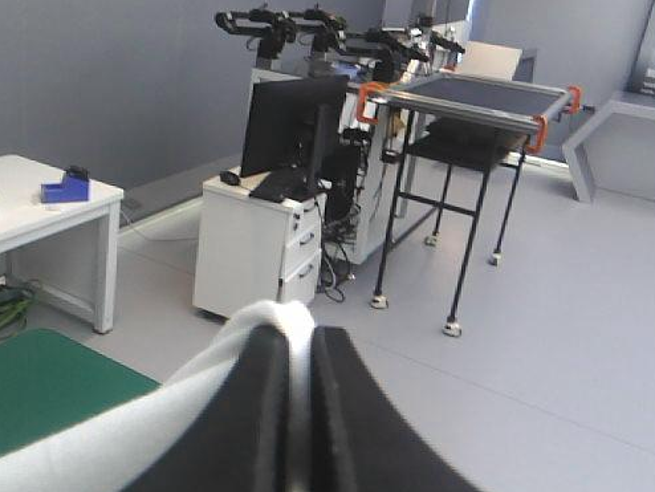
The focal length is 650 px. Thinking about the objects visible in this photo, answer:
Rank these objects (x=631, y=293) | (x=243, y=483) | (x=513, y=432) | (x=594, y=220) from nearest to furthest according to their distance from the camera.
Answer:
(x=243, y=483), (x=513, y=432), (x=631, y=293), (x=594, y=220)

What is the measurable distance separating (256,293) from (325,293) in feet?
1.787

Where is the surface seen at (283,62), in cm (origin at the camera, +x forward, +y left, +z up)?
(318.1, 21.9, 90.6)

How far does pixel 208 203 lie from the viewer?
2.549 meters

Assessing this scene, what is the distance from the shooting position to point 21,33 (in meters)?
2.493

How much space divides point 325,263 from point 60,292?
3.884 feet

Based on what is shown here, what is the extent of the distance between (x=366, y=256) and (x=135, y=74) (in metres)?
1.461

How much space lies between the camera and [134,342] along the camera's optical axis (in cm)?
257.3

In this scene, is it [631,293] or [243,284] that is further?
[631,293]

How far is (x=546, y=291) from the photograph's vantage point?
344.2 centimetres

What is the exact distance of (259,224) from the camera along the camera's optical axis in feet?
8.166

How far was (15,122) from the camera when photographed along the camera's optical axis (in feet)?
8.645

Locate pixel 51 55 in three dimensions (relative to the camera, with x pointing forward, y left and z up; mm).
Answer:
(2658, 1159, 800)

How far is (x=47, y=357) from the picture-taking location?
3.630 ft

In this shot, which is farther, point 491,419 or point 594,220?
point 594,220

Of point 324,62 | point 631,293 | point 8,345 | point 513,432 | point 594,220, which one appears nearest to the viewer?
point 8,345

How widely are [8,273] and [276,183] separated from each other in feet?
4.356

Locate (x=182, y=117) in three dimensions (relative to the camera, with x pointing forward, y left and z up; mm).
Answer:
(3637, 823, 729)

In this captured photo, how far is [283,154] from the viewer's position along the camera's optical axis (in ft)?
8.249

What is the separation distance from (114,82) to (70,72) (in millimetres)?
290

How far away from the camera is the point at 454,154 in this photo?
2.974m

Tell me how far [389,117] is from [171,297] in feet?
4.154

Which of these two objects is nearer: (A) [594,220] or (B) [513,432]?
(B) [513,432]
